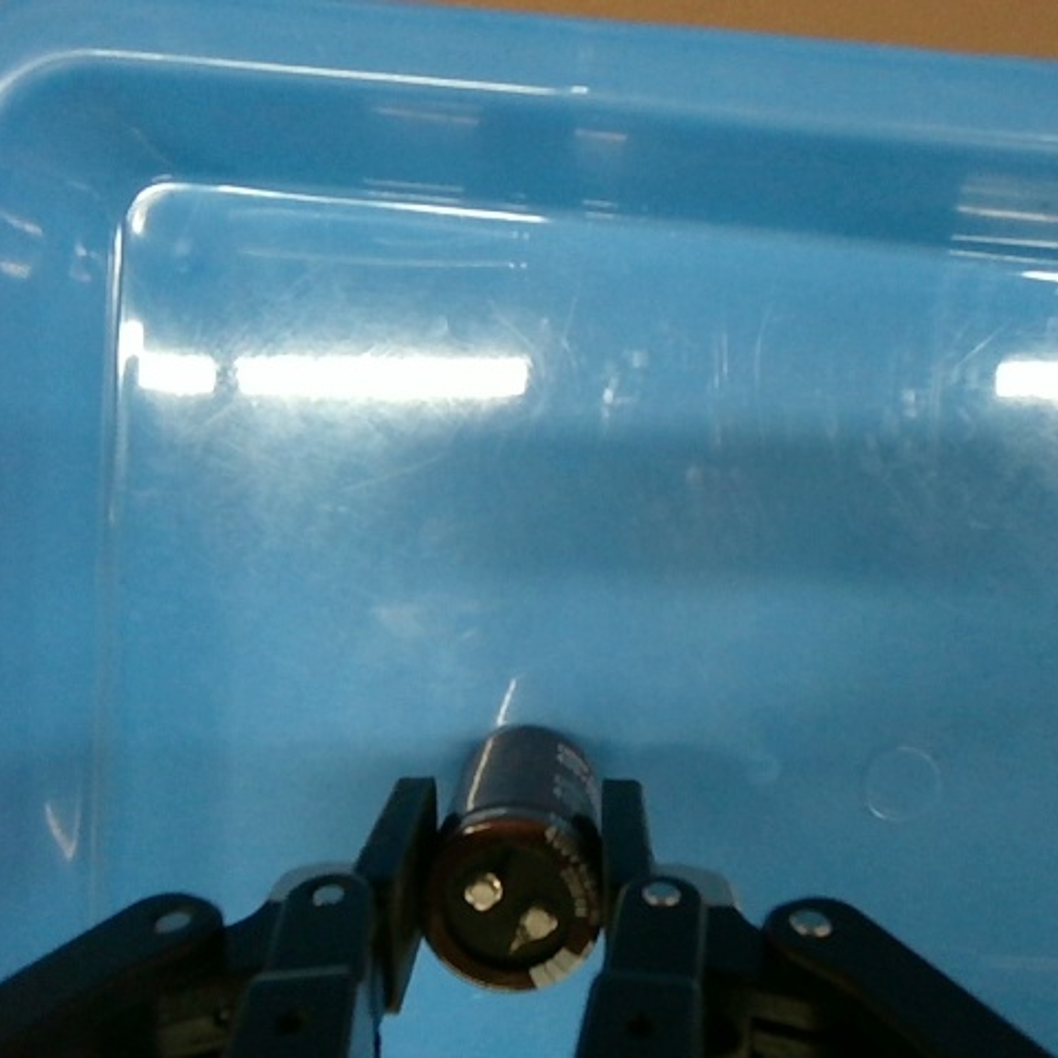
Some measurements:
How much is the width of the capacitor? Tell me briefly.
Just about 26 millimeters.
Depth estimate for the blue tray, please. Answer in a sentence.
Its depth is about 172 millimeters.
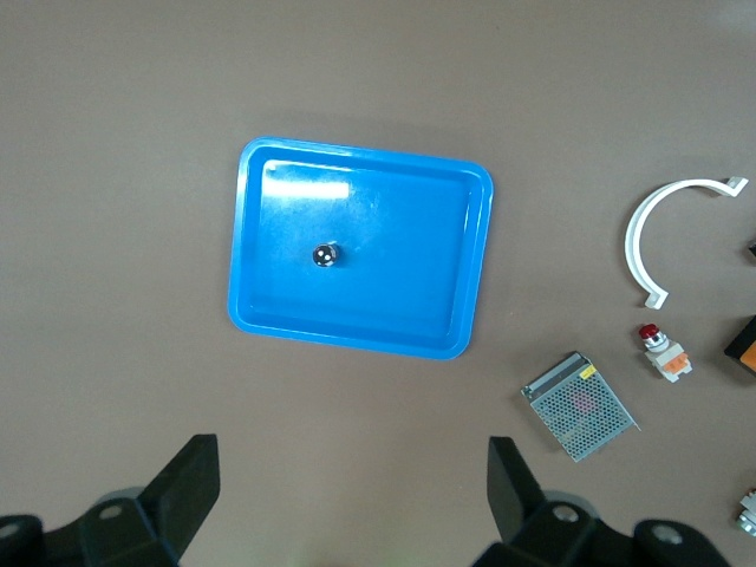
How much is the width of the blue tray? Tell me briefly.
Just about 333 millimeters.
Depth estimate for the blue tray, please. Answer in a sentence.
Its depth is about 629 millimeters.
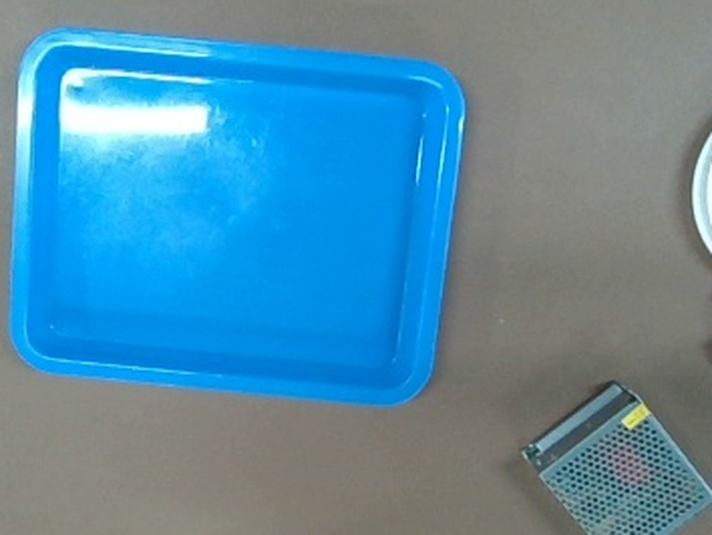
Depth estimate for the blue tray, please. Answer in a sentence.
Its depth is about 621 millimeters.
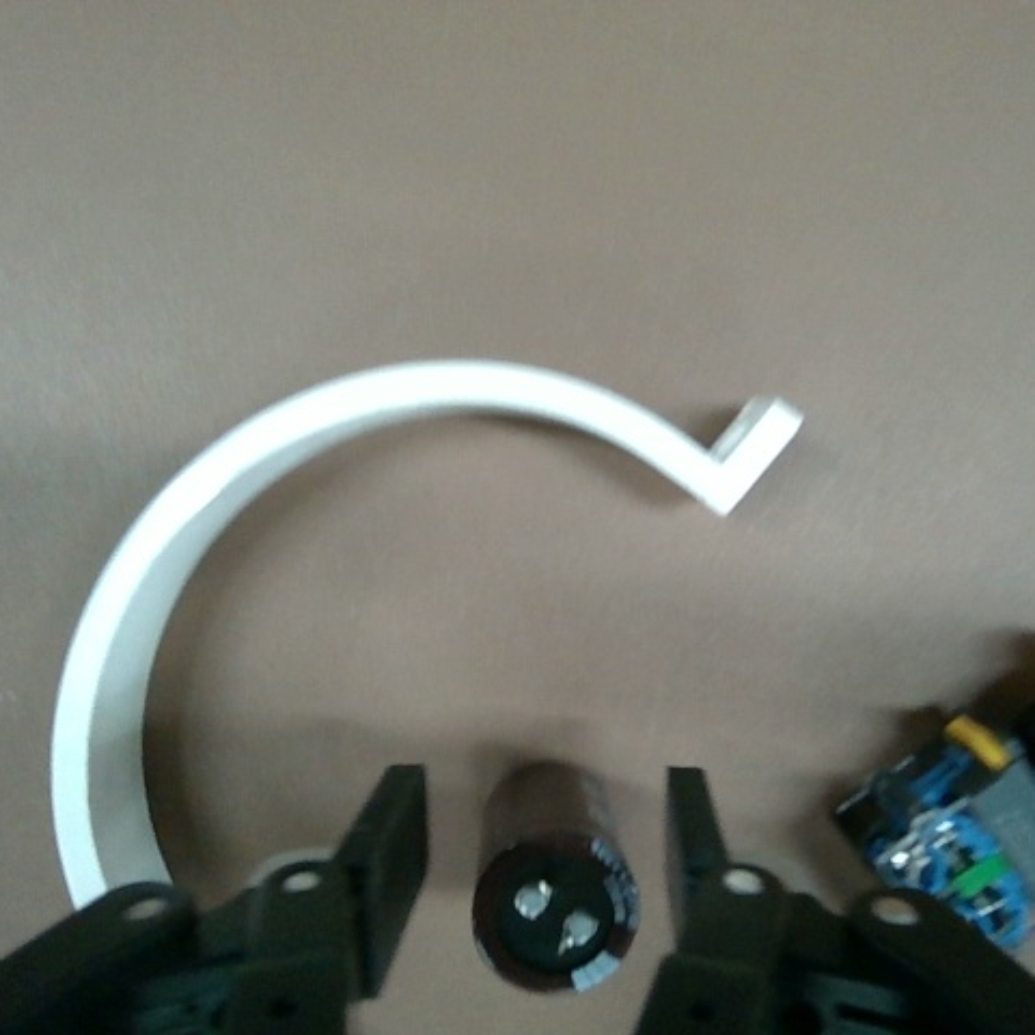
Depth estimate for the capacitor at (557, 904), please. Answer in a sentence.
Its depth is about 142 millimeters.
